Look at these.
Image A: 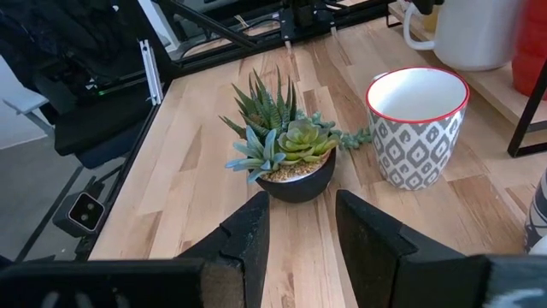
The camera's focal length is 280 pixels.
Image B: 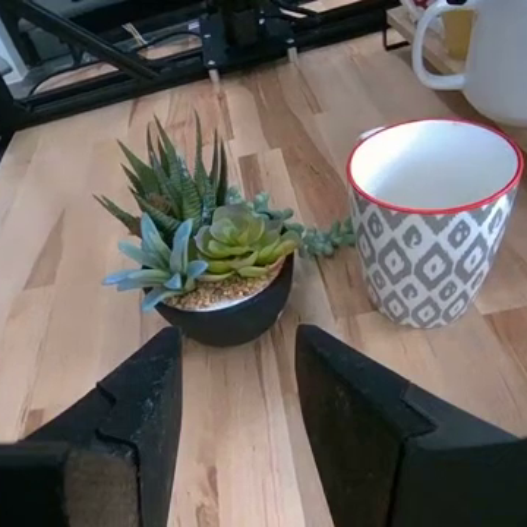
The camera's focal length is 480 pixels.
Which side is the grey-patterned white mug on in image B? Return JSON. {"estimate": "right"}
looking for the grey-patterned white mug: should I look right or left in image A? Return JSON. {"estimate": "right"}
